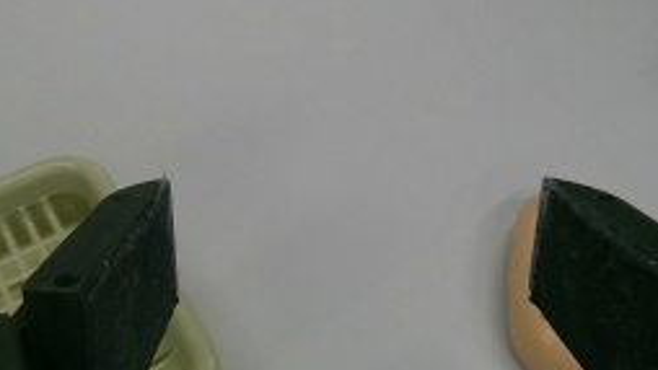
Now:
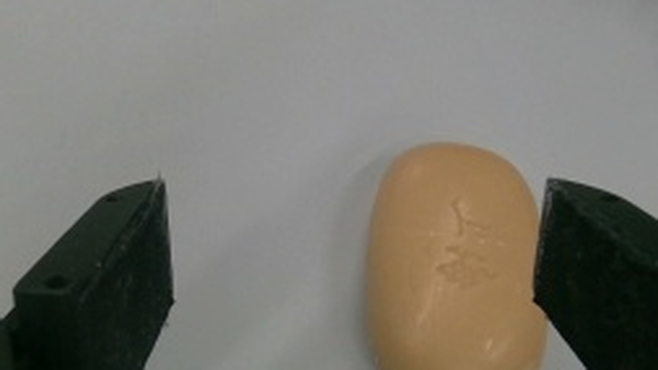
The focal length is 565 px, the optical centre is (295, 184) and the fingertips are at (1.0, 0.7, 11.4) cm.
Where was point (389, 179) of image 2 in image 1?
[522, 215]
